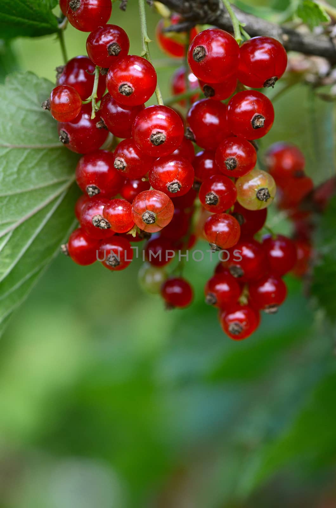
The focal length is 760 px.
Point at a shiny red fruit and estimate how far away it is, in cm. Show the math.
Position in the image: (213, 55)
Endpoints: (210, 82), (216, 28)
Size in pixels = sqrt((216 - 210)^2 + (82 - 28)^2) = 54 px
Actual size ≈ 1.0 cm
Distance from the camera = focal length * actual size / size in pixels = 760 * 1.0 / 54 = 14.1 cm
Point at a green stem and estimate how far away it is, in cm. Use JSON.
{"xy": [62, 45], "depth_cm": 16.6}
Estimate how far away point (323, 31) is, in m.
0.188
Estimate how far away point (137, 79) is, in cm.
13.8
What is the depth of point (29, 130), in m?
0.165
